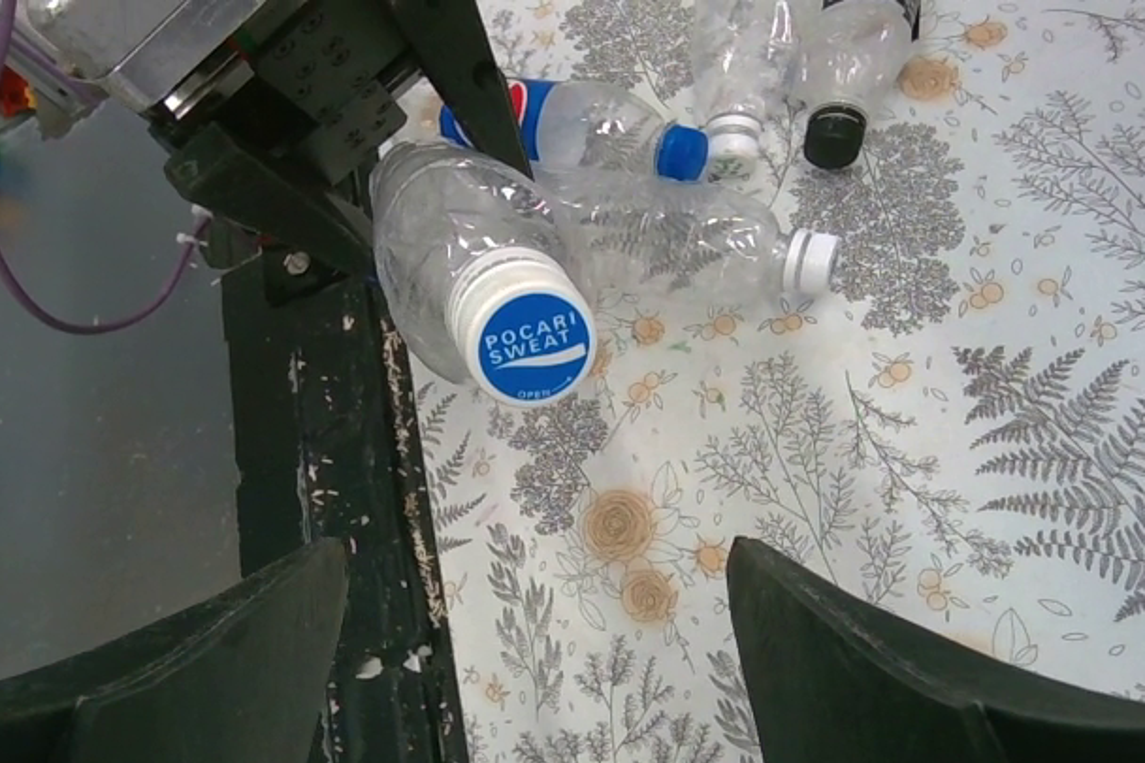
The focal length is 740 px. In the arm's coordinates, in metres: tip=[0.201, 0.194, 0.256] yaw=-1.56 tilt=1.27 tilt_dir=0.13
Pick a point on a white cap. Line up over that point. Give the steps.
White cap: at (518, 319)
Where the gripper would land: (709, 669)
Error right in the picture: about 0.001 m
Error up in the picture: about 0.046 m
Picture right, in the arm's axes = (cos(yaw), sin(yaw)) = (cos(-1.56), sin(-1.56)) = (0.011, -1.000)
Picture up, in the arm's axes = (-sin(yaw), cos(yaw)) = (1.000, 0.011)
Move = error right * picture right + error up * picture up = 0.001 * (0.011, -1.000) + 0.046 * (1.000, 0.011) = (0.046, 0.000) m
New position = tip + move = (0.201, 0.194) + (0.046, 0.000) = (0.247, 0.194) m
Distance to move = sqrt(0.046^2 + 0.000^2) = 0.046 m
Lined up to begin with (within 0.02 m)? 0.046 >= 0.02, so no
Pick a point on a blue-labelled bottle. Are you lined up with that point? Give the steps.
Blue-labelled bottle: at (577, 123)
Where the gripper would land: (709, 669)
Error right in the picture: about -0.046 m
Error up in the picture: about 0.309 m
Picture right, in the arm's axes = (cos(yaw), sin(yaw)) = (cos(-1.56), sin(-1.56)) = (0.011, -1.000)
Picture up, in the arm's axes = (-sin(yaw), cos(yaw)) = (1.000, 0.011)
Move = error right * picture right + error up * picture up = -0.046 * (0.011, -1.000) + 0.309 * (1.000, 0.011) = (0.308, 0.049) m
New position = tip + move = (0.201, 0.194) + (0.308, 0.049) = (0.509, 0.243) m
Distance to move = sqrt(0.308^2 + 0.049^2) = 0.312 m
Lined up (within 0.02 m)? 0.312 >= 0.02, so no
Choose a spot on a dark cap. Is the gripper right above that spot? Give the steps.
Dark cap: at (837, 123)
Where the gripper would land: (709, 669)
Error right in the picture: about 0.095 m
Error up in the picture: about 0.272 m
Picture right, in the arm's axes = (cos(yaw), sin(yaw)) = (cos(-1.56), sin(-1.56)) = (0.011, -1.000)
Picture up, in the arm's axes = (-sin(yaw), cos(yaw)) = (1.000, 0.011)
Move = error right * picture right + error up * picture up = 0.095 * (0.011, -1.000) + 0.272 * (1.000, 0.011) = (0.273, -0.092) m
New position = tip + move = (0.201, 0.194) + (0.273, -0.092) = (0.474, 0.102) m
Distance to move = sqrt(0.273^2 + (-0.092)^2) = 0.288 m
Lined up (within 0.02 m)? 0.288 >= 0.02, so no
